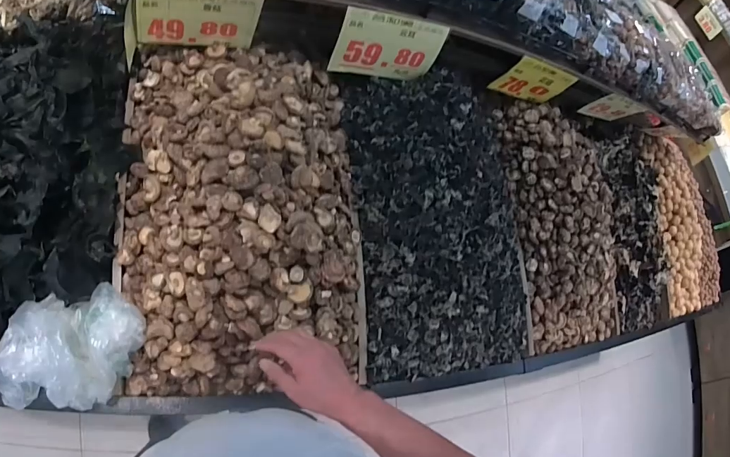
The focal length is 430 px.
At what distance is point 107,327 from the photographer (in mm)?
494

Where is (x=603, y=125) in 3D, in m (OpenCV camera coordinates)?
(0.867, -0.356, 1.340)

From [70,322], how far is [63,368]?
0.136 m

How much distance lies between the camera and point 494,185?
78.2 centimetres

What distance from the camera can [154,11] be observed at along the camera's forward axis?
1.980ft

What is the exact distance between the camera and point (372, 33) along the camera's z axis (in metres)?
0.747

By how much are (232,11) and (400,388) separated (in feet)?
2.388

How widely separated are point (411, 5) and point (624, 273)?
0.959 meters

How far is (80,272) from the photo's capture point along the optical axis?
52.6 centimetres

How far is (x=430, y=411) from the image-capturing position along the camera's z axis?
1690 millimetres

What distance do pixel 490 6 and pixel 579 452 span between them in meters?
2.128

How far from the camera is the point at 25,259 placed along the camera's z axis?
0.483 m

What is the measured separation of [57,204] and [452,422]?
5.654 feet

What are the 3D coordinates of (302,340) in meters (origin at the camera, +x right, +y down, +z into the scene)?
(-0.077, 0.142, 0.533)

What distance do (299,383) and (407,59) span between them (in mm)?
635

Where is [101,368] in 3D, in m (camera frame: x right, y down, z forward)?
(-0.346, 0.191, 0.480)

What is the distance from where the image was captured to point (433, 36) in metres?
0.777

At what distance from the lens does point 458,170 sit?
771 mm
